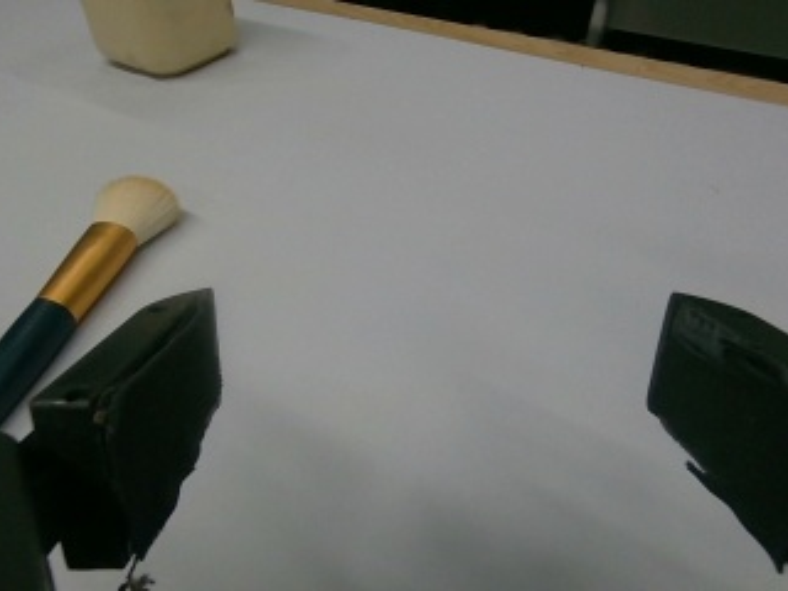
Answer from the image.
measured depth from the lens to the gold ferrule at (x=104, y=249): 219 millimeters
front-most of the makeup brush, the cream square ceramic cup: The makeup brush
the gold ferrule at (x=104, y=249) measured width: 20 millimeters
